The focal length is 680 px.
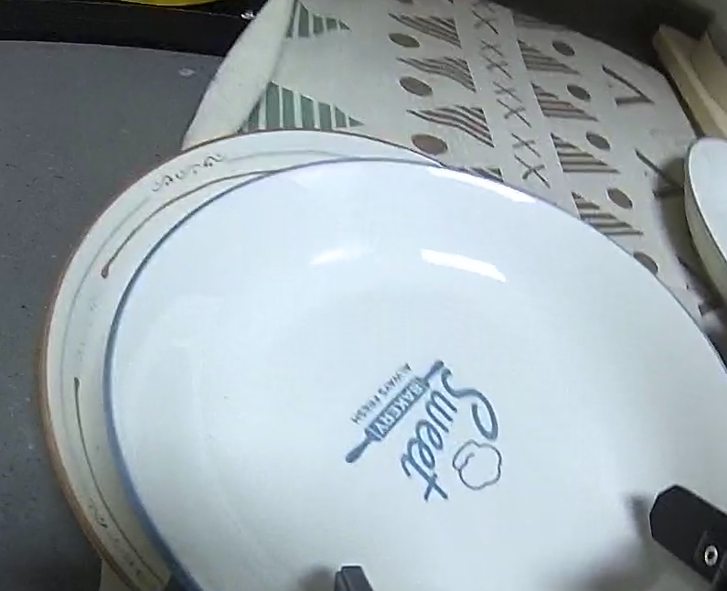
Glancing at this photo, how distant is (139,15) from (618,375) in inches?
10.23

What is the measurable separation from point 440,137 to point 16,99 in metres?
0.201

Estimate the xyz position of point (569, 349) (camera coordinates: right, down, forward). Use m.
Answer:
(0.072, 0.017, 0.231)

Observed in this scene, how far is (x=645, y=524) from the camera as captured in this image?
0.200 m

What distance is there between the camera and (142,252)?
19.3 cm

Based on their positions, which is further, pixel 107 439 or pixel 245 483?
pixel 245 483

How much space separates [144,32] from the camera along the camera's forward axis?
303 mm

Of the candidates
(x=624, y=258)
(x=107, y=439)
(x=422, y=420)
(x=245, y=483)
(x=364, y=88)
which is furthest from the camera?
(x=364, y=88)

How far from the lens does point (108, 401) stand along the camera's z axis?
0.508 ft

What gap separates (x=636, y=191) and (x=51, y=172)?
0.310 meters

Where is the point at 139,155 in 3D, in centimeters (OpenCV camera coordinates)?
(-9.1, -6.1, 27.1)

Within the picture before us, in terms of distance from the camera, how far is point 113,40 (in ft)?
0.997

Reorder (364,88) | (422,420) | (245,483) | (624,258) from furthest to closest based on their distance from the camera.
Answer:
(364,88) → (624,258) → (422,420) → (245,483)

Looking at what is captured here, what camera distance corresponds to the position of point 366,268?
0.224 m

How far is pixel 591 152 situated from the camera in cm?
38.1

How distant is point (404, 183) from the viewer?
9.03 inches

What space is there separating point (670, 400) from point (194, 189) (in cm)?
17.4

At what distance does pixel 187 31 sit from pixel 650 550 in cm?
29.4

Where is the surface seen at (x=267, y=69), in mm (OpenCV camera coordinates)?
(-39, -99, 284)

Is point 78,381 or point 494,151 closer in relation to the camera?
point 78,381

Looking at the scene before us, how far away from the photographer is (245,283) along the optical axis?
0.661ft

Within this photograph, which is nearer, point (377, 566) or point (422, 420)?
point (377, 566)

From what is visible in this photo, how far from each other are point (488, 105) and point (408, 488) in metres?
0.244
